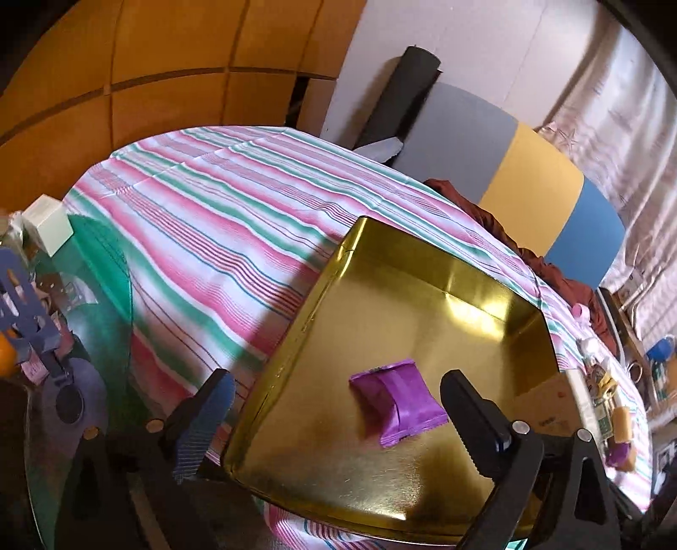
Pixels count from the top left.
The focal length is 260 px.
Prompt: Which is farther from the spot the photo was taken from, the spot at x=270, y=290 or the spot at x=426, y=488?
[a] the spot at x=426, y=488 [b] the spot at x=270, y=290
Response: b

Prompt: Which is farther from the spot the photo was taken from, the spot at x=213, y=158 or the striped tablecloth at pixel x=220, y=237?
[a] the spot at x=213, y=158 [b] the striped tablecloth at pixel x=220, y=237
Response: a

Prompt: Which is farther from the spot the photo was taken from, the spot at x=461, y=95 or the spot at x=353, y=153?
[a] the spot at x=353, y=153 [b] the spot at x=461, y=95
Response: b

